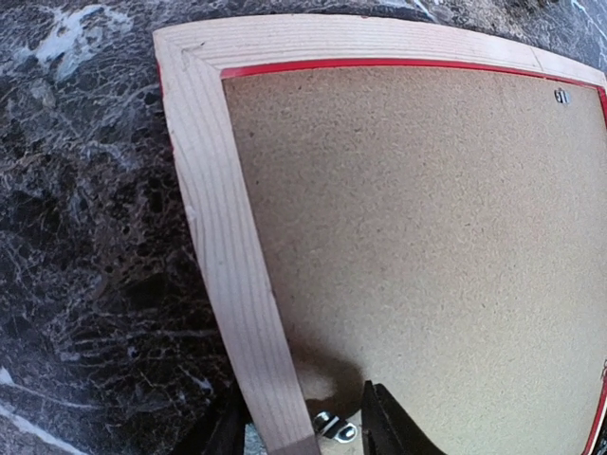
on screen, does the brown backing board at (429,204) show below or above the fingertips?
above

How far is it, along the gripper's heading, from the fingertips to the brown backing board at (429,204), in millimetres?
44 millimetres

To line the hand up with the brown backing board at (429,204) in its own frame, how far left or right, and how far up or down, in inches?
1.8 inches right, then 1.9 inches up

